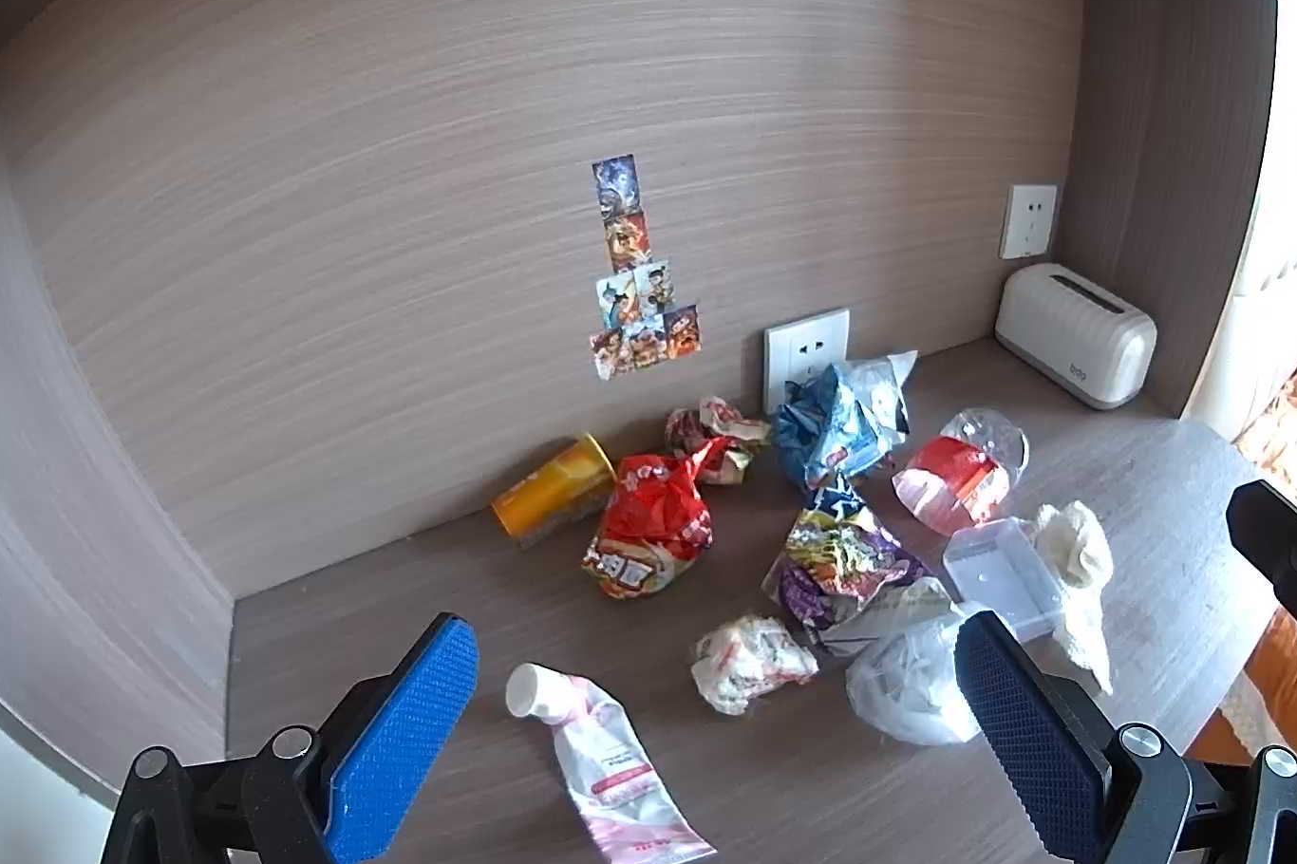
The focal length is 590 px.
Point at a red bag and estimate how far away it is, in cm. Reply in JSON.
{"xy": [654, 527], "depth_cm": 36.6}
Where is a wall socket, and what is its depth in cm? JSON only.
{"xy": [1029, 214], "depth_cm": 51.2}
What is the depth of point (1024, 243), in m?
0.53
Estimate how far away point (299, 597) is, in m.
0.37
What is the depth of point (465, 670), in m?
0.10
